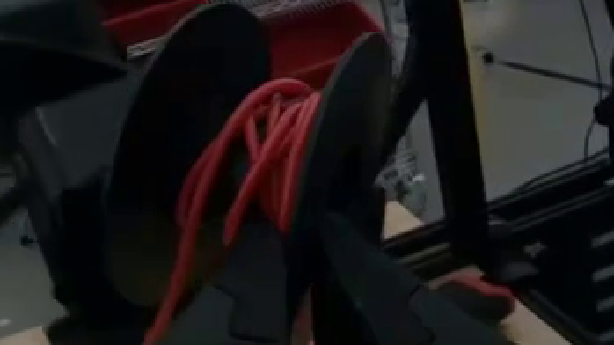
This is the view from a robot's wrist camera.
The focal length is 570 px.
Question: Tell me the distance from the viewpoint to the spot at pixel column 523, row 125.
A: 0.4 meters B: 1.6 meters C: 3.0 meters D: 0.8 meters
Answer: C

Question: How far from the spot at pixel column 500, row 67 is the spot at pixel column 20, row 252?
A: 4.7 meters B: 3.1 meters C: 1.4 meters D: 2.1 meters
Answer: B

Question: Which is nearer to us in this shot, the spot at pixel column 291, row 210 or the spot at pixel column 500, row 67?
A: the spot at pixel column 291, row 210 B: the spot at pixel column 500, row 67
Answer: A

